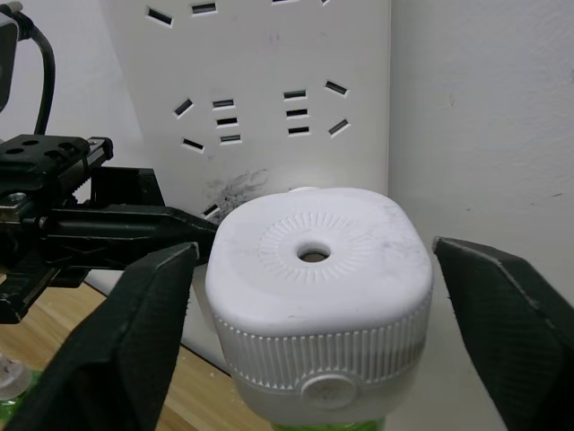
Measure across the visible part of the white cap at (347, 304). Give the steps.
Physical span ≈ 5.2 cm
Edges: (214, 314), (429, 299)
Span in the image = √((429 − 214)² + (314 − 299)²) = 216 px
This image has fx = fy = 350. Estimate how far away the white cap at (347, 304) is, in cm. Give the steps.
Depth = focal length × physical span / span in the image = 350 × 5.2 / 216 = 8.4 cm
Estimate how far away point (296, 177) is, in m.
0.14
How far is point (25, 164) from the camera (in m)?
0.14
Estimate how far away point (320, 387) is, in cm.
8.4
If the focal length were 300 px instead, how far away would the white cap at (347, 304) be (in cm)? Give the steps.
Depth = focal length × physical span / span in the image = 300 × 5.2 / 216 = 7.2 cm
